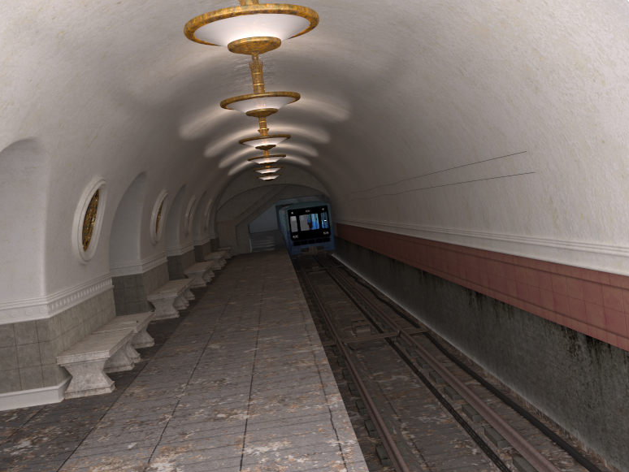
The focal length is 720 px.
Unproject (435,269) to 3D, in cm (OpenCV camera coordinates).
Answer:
(228, 63, 1355)

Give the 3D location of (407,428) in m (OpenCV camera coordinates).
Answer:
(1.21, 2.50, 9.43)

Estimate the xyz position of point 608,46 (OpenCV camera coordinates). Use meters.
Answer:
(2.04, -1.31, 4.87)

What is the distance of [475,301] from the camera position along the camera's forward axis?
1138cm

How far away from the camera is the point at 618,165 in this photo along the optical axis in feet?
18.6

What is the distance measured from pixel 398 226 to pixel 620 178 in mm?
11053

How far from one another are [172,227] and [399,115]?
1076 centimetres

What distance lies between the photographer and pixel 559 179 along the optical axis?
693 cm

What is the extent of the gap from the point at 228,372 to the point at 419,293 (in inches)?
310

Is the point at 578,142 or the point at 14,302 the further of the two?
the point at 14,302

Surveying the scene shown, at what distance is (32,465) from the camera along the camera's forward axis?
20.5ft

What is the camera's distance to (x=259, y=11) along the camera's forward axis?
487 centimetres

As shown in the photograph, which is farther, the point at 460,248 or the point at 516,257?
the point at 460,248

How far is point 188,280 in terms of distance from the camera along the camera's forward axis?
17.0 m

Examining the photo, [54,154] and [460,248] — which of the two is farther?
[460,248]

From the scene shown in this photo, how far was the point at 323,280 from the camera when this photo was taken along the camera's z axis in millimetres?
29021

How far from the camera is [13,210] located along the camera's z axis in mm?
8164

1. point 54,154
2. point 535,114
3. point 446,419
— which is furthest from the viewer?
point 446,419

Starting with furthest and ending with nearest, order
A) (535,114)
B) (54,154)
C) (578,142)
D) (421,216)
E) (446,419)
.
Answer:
(421,216) → (446,419) → (54,154) → (535,114) → (578,142)

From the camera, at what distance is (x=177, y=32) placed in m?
7.60

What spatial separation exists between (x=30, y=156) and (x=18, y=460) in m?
3.01

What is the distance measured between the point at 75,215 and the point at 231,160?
14.7m

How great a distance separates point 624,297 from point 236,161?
2013 cm
